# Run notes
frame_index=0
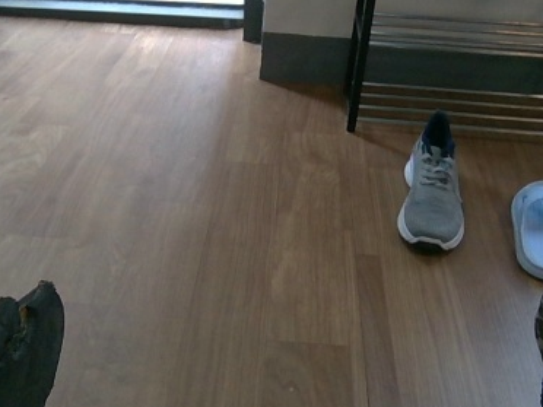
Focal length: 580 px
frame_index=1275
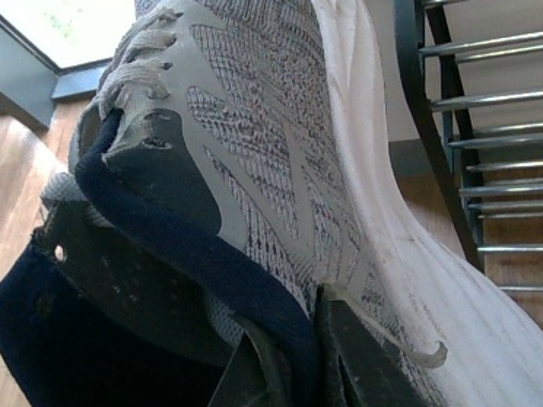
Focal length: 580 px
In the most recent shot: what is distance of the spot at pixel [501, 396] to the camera Around 13.5 cm.
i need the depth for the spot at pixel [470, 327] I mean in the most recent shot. 14.5 cm.
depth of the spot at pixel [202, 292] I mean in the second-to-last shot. 80.1 cm, roughly.
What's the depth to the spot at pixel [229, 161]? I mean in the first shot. That's 106.9 cm.
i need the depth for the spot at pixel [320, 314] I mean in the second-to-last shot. I'd say 78.1 cm.
